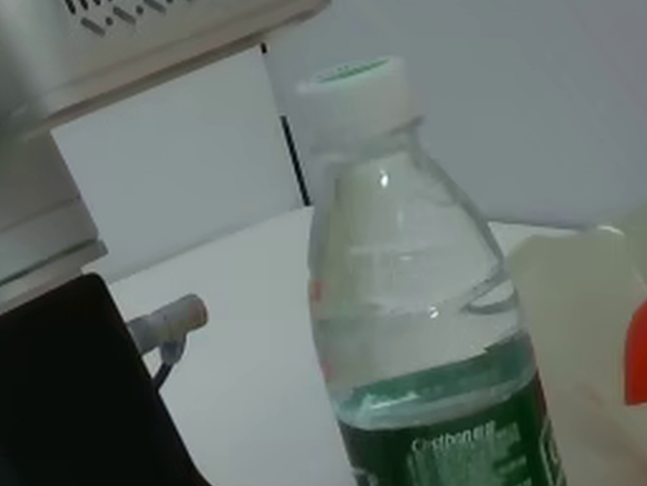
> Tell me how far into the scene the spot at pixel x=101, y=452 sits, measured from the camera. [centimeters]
33.5 cm or so.
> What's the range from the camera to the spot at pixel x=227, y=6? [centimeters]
32.5 cm or so.
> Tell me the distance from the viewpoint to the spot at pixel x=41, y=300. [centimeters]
Somewhere near 33.3 cm.
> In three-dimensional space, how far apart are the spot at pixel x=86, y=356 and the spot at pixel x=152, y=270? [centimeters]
Best guess: 69.7 cm.
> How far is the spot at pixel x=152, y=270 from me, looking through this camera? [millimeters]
That's 1031 mm.
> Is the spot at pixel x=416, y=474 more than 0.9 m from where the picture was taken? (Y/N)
N
